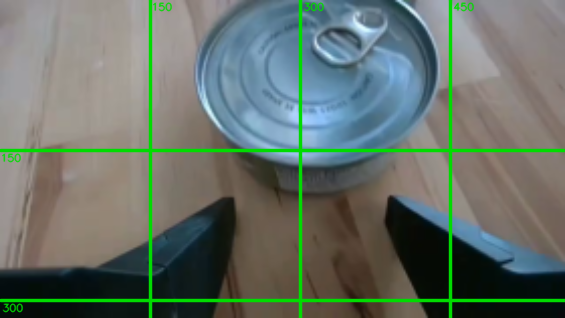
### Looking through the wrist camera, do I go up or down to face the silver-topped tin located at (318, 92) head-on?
Up.

